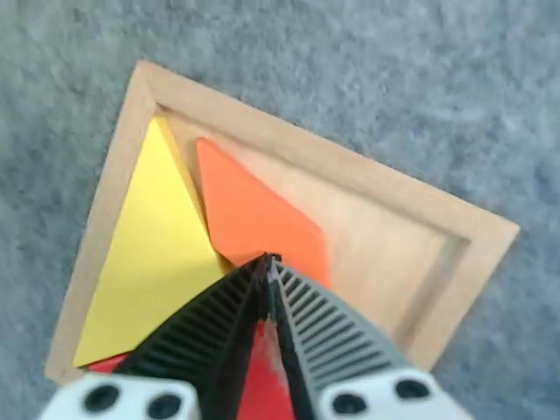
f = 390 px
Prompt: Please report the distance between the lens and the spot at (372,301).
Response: Approximately 13.2 cm.

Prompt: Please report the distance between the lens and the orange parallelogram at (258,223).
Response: Approximately 12.8 cm.

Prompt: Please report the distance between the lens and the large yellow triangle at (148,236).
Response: Approximately 13.1 cm.

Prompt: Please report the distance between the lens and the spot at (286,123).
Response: Approximately 12.0 cm.

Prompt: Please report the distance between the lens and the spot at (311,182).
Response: Approximately 12.4 cm.

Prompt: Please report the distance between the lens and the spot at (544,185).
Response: Approximately 11.7 cm.

